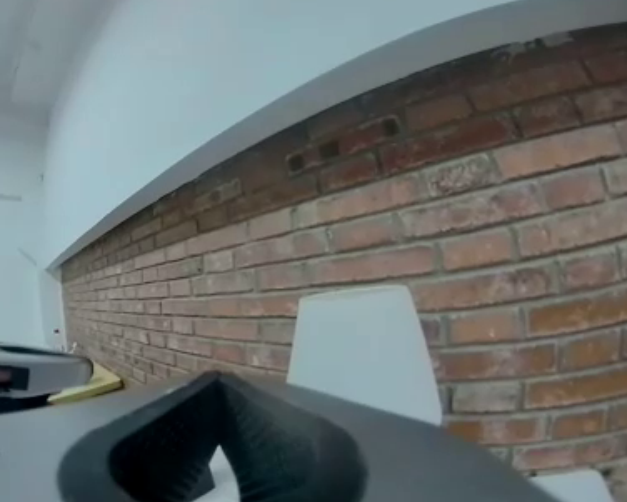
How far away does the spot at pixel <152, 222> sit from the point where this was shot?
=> 73.5 cm.
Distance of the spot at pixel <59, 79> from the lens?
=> 115.2 cm.
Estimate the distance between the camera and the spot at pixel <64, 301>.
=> 131.9 cm.
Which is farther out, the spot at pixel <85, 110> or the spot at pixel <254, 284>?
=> The spot at pixel <85, 110>.
